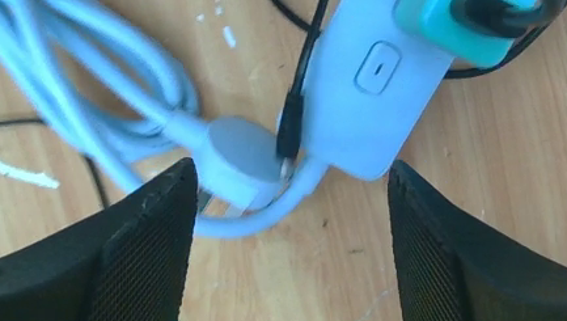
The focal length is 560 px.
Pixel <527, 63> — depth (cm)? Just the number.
21.5

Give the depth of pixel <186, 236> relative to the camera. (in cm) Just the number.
14.0

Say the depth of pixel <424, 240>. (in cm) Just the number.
9.8

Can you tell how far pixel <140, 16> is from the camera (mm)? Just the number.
218

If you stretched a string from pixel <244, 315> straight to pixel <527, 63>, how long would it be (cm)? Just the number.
16.3

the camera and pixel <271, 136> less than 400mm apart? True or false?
True.

